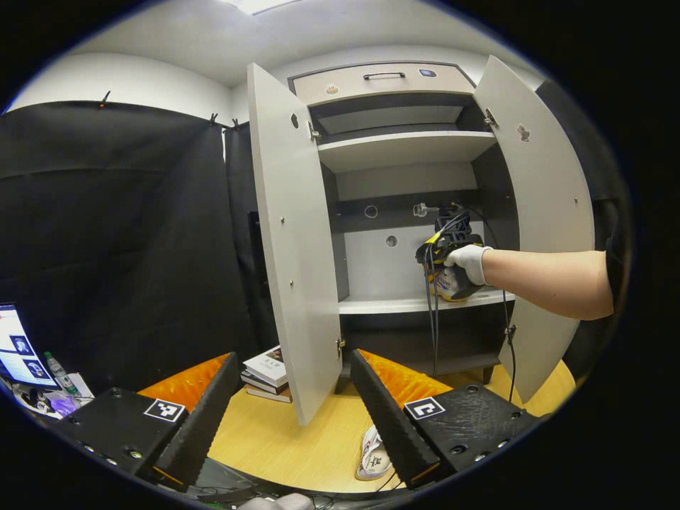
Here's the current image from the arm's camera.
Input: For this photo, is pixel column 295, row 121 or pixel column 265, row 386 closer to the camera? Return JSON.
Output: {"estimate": "pixel column 295, row 121"}
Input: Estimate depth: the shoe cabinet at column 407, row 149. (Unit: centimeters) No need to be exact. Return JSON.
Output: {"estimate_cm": 48}
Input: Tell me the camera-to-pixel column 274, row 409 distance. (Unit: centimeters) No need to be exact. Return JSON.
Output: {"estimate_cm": 48}
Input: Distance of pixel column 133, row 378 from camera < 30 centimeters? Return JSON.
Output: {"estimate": false}
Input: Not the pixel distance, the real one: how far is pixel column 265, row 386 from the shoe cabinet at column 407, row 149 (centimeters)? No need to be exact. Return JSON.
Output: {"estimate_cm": 80}
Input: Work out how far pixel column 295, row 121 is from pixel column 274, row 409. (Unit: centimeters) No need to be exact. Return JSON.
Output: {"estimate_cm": 79}
